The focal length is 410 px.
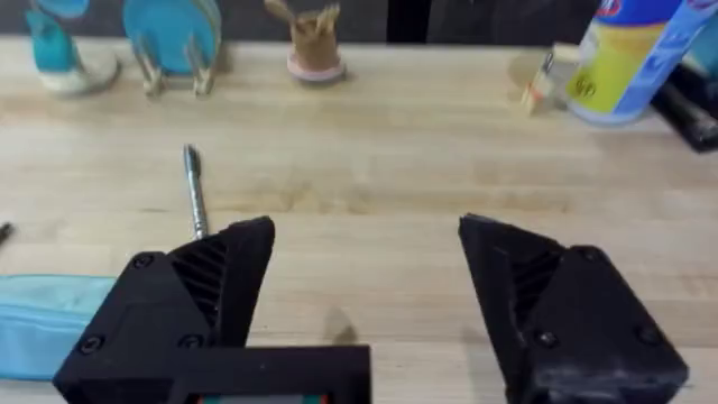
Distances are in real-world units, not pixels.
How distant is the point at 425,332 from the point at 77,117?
1.693ft

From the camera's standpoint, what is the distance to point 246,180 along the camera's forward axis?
48.2cm

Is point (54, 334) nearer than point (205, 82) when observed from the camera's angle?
Yes

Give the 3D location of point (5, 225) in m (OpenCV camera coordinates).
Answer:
(-0.379, 0.031, 0.433)

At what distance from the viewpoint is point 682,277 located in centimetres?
41.9

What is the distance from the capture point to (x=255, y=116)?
1.784 ft

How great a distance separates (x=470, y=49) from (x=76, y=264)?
1.925ft

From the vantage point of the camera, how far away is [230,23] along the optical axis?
2195mm

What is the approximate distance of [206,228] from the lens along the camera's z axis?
1.451ft

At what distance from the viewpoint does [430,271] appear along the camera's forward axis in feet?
1.373

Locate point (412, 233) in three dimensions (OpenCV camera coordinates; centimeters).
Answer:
(5.2, 4.1, 44.3)

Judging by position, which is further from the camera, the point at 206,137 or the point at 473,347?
the point at 206,137

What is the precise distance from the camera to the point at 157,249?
42.8 centimetres

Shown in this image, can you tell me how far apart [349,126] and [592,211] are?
306 millimetres

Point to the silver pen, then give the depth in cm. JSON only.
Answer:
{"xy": [198, 192], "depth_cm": 46.2}

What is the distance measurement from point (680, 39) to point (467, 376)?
40.8 centimetres

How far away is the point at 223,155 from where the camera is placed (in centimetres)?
50.3

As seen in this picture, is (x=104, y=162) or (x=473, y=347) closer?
(x=473, y=347)
